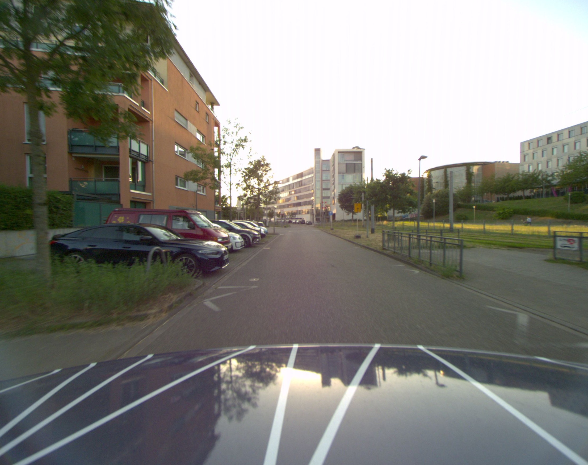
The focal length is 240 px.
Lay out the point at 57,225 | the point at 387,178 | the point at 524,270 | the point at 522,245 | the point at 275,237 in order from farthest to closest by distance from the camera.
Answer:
the point at 275,237
the point at 387,178
the point at 522,245
the point at 57,225
the point at 524,270

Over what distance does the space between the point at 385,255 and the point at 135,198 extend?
15.0 meters

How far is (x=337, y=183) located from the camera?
77.9 m

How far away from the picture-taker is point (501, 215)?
188 ft

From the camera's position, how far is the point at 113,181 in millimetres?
16458

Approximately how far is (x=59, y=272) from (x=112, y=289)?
2.17 m

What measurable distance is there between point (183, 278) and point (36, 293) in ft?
7.15

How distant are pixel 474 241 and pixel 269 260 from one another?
12.7 meters

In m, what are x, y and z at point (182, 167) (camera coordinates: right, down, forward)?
(-9.86, -5.75, 21.24)

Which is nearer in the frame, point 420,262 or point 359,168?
point 420,262

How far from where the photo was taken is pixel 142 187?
16302mm

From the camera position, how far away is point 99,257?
248 inches

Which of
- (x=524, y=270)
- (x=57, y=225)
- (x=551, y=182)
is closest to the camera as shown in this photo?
(x=524, y=270)

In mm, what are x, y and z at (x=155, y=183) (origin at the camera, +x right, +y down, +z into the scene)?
(-9903, -3515, 17264)

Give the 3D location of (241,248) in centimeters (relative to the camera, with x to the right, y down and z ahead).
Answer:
(-261, 79, 1206)

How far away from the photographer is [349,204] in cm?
6540

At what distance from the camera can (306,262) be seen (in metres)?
9.77

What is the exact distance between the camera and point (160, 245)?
7128 mm

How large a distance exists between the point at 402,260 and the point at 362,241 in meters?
8.37

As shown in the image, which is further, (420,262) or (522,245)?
(522,245)

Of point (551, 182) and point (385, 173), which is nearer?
point (385, 173)

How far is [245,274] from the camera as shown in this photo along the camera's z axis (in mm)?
7807

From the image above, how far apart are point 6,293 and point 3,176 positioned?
14586 millimetres
